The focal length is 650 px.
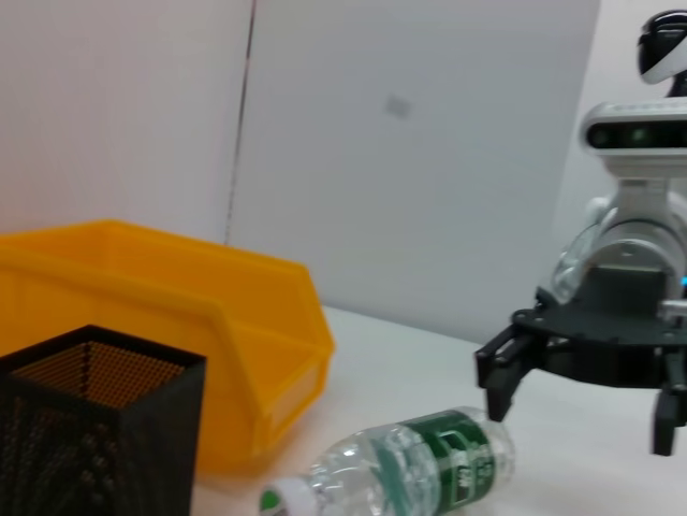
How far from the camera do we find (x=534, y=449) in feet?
1.73

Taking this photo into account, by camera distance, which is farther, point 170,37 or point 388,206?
point 388,206

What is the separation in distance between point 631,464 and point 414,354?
0.785 feet

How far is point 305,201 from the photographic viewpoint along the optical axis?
32.51 inches

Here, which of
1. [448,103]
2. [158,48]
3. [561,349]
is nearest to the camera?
[561,349]

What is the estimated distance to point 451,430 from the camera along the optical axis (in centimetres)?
40.7

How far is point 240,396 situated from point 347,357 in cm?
28.5

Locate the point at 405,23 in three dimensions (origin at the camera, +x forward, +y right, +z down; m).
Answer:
(0.751, 0.079, -0.271)

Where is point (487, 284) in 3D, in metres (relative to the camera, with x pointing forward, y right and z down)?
(0.781, 0.181, 0.028)

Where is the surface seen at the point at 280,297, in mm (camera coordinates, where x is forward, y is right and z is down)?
(503, -43, 28)

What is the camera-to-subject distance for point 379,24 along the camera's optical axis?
0.76 meters

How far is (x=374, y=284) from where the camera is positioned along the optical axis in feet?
2.69

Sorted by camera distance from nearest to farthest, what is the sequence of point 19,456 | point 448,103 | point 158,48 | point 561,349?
1. point 19,456
2. point 561,349
3. point 158,48
4. point 448,103

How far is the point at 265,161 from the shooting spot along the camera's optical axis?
0.83 metres

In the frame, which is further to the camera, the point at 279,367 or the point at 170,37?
the point at 170,37

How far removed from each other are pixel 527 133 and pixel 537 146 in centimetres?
1.8

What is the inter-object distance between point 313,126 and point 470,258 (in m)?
0.25

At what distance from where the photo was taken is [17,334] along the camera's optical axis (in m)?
0.44

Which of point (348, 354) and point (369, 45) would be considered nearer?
point (348, 354)

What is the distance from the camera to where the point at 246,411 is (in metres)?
0.39

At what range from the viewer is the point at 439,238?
78.5 centimetres

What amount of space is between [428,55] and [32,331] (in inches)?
20.55

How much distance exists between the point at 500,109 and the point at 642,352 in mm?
461
